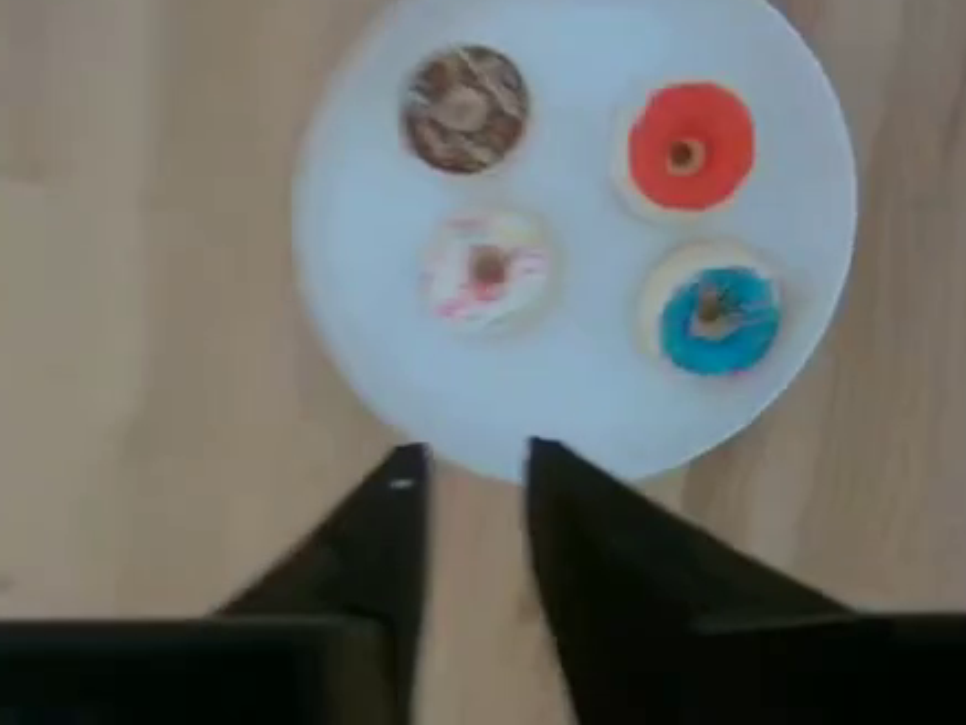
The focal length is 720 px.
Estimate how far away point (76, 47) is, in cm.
28.3
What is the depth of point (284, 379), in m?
0.304
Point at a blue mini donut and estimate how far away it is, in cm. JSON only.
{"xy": [708, 310], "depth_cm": 26.0}
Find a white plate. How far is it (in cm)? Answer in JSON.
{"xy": [578, 18], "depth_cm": 24.7}
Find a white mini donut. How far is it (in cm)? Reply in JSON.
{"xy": [489, 272], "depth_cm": 27.2}
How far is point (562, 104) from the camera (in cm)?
25.6
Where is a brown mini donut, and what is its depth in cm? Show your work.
Position in the image: (463, 109)
Edge pixels: (465, 47), (465, 173)
Apparent size = 173 - 47 = 126 px
Real size ~ 4.4 cm
Depth = focal length * real size / apparent size = 720 * 4.4 / 126 = 25.1 cm
